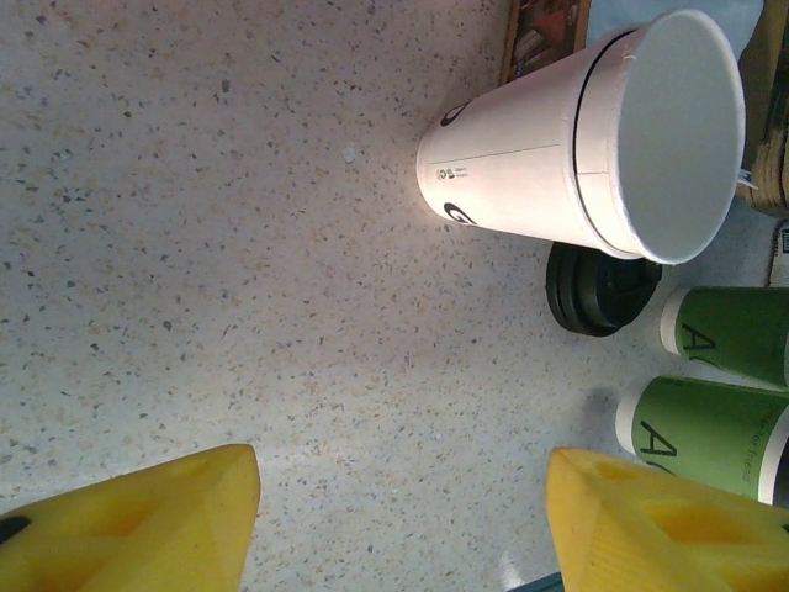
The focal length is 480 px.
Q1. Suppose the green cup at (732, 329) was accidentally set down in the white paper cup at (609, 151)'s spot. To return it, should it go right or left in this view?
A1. Right

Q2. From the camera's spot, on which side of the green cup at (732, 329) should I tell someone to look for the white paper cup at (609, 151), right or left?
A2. Left

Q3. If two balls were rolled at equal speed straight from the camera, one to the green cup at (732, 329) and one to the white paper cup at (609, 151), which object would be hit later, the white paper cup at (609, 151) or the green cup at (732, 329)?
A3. The green cup

